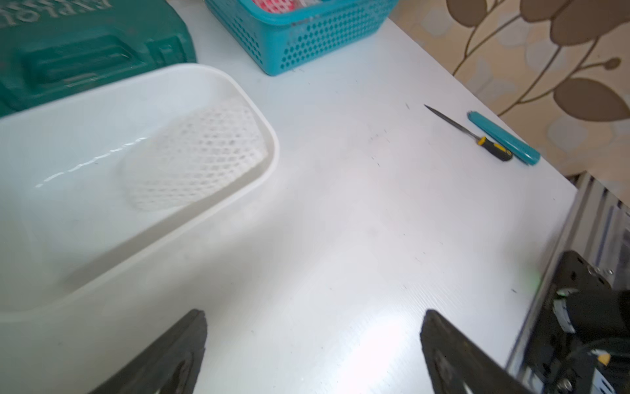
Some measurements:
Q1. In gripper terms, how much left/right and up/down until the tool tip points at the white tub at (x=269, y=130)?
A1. 4.7 cm left and 4.1 cm up.

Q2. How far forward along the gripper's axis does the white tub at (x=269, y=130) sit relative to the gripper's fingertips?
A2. Roughly 17.4 cm ahead of the tips.

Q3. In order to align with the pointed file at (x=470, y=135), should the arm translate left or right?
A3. Should be right.

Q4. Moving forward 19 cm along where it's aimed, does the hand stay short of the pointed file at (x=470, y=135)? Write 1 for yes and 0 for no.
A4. 1

